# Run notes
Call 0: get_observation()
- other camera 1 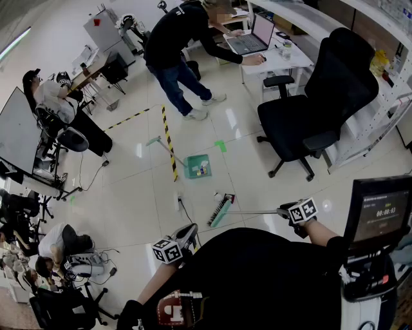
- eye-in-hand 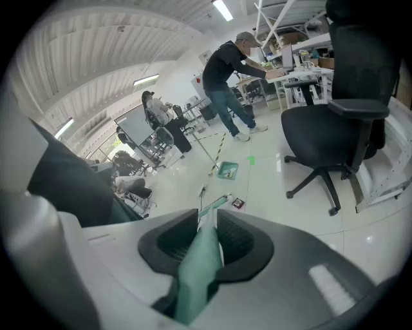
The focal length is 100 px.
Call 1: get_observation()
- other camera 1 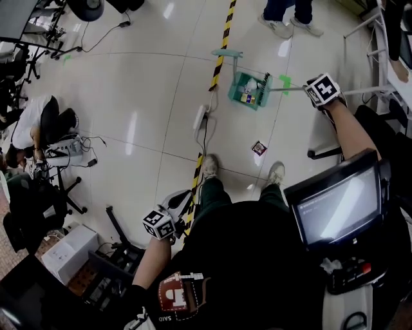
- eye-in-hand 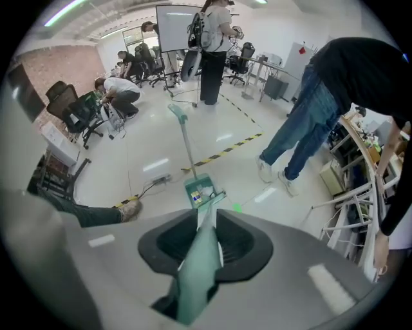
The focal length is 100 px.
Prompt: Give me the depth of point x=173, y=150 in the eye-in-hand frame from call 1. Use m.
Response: about 1.02 m

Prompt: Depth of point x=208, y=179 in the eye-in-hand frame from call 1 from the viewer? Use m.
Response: about 0.80 m

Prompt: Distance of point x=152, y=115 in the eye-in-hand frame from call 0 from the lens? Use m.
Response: about 1.63 m

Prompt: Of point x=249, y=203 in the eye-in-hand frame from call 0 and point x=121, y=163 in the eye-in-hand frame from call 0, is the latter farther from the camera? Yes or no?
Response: yes

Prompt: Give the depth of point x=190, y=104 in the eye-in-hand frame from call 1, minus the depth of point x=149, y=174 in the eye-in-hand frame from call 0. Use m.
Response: -1.37 m

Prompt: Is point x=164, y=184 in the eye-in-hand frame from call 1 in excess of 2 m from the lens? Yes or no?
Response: no

